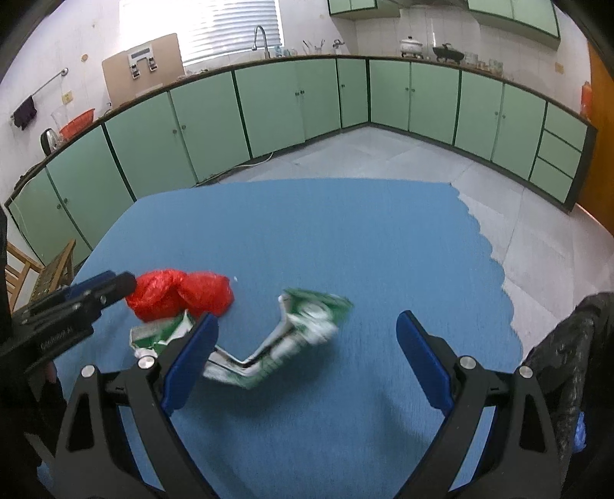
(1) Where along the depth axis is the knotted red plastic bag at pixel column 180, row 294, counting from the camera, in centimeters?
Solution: 16.2 centimeters
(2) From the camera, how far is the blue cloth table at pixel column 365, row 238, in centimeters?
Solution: 22.7 centimeters
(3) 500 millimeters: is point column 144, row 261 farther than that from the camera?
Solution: no
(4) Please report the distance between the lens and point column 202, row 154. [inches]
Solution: 51.5 inches
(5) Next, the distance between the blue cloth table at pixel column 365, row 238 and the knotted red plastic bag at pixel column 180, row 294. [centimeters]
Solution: 17.5 centimeters
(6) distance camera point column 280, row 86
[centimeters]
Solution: 135.2 centimeters
